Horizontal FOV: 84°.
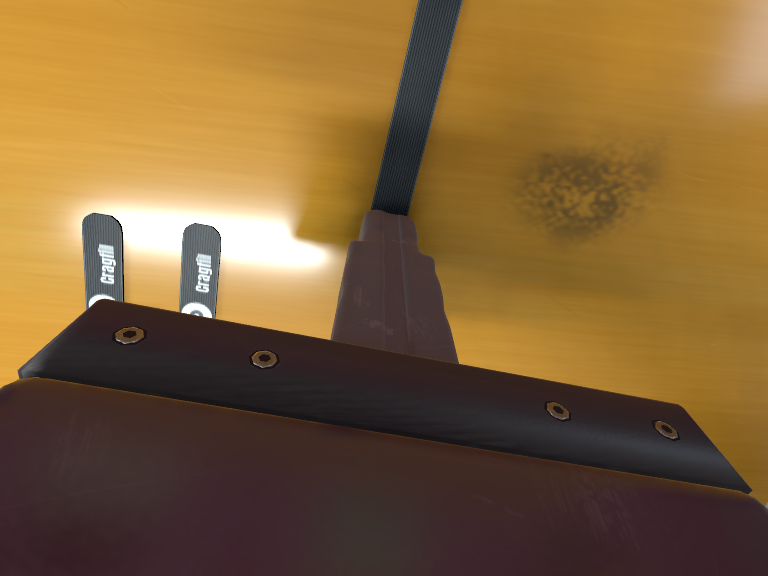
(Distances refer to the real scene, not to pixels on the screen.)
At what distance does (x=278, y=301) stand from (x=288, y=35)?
0.354 ft

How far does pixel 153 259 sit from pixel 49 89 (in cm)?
7.3

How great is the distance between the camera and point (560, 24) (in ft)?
0.532

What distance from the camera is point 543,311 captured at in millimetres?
203

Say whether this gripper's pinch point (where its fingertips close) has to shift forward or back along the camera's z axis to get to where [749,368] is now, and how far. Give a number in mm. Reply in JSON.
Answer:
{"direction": "forward", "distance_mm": 34}

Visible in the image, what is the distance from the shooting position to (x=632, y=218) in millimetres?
189

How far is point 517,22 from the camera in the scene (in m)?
0.161

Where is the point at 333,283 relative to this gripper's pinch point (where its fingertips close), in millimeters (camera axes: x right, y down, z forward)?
(-23, 19, 10)

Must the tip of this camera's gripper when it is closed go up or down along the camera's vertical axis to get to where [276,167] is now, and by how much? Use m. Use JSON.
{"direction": "up", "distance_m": 0.028}

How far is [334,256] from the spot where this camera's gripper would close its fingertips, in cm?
2.4

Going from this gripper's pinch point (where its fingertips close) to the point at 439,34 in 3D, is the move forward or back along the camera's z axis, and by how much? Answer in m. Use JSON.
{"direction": "back", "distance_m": 0.024}

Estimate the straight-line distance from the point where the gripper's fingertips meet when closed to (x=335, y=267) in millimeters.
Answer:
26

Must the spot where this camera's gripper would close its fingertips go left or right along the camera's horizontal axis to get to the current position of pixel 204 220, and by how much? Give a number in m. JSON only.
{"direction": "left", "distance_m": 0.077}

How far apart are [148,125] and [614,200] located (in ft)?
0.643

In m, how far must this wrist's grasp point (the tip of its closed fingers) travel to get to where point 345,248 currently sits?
0.018

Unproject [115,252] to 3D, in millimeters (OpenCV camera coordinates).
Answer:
(-116, -15, 184)

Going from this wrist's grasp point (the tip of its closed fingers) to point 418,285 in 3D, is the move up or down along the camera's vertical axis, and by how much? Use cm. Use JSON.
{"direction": "down", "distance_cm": 2.1}

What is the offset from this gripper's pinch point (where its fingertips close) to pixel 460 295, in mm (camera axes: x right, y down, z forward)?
(35, 25, 14)

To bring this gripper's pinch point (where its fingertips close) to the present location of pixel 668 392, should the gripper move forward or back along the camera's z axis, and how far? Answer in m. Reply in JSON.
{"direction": "forward", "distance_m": 0.037}

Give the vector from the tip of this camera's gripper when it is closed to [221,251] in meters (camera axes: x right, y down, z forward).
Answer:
(-0.072, 0.005, 0.003)
